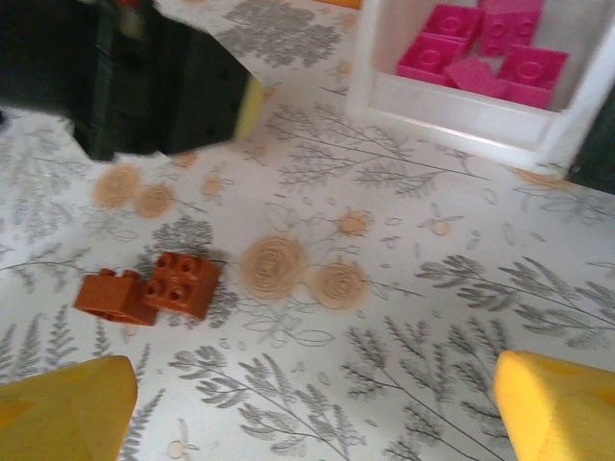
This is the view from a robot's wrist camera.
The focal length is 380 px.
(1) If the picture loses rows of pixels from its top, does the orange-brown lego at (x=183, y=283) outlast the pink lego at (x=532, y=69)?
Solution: yes
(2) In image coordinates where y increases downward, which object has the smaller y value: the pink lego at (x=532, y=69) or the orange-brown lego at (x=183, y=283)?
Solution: the pink lego
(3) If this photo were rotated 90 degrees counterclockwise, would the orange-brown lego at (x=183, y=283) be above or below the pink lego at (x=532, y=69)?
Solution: below
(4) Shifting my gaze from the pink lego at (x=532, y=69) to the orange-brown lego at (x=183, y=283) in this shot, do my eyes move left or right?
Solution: left
